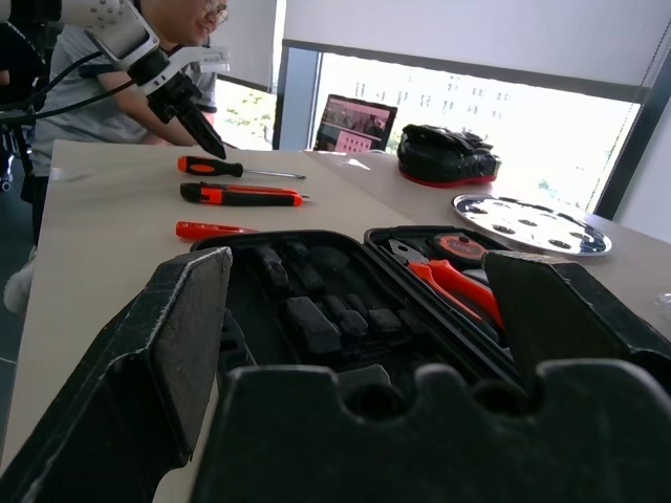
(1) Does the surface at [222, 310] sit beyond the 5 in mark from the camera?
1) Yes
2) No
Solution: 2
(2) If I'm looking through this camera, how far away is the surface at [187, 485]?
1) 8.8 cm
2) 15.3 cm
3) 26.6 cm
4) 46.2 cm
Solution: 2
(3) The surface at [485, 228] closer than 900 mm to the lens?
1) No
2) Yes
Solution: 2
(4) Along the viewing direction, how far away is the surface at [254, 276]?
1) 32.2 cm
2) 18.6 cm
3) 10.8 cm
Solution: 1
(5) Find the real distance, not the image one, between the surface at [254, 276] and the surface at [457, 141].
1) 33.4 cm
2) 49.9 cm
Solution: 2
